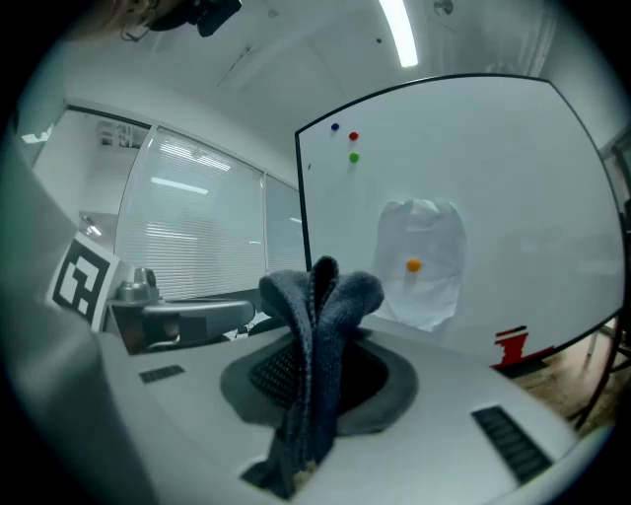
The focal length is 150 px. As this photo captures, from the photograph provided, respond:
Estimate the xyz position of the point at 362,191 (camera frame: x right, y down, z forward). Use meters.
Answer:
(0.115, -0.165, 0.380)

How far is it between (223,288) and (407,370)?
1.429 metres

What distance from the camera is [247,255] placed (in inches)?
55.49

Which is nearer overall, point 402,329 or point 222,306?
point 222,306

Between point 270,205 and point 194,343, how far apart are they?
1865 millimetres

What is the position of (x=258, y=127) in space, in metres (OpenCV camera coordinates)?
(-0.856, -1.750, 1.636)

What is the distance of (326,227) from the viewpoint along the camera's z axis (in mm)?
430

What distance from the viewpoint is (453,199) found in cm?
26.5

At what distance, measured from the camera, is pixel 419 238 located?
300 millimetres

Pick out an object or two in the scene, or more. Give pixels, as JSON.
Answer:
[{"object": "cloth", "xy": [316, 316]}]

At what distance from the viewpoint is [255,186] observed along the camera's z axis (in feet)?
5.201

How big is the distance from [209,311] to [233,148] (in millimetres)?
1918

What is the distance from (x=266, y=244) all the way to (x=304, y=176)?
1.288 meters

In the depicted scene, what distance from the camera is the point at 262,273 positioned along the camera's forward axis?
1532 millimetres

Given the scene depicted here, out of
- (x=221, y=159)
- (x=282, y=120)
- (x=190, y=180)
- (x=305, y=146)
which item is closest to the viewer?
(x=305, y=146)

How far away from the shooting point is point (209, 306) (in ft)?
0.376

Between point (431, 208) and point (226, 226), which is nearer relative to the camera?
point (431, 208)

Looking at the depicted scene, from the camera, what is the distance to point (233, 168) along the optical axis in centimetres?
132.9
